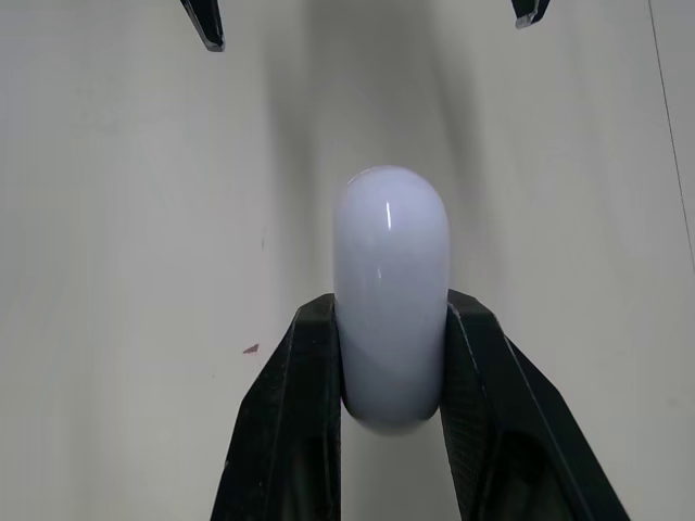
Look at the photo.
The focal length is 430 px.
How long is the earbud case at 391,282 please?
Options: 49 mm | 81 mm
49 mm
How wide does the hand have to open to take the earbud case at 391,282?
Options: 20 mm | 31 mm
20 mm
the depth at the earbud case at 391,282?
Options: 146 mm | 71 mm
71 mm
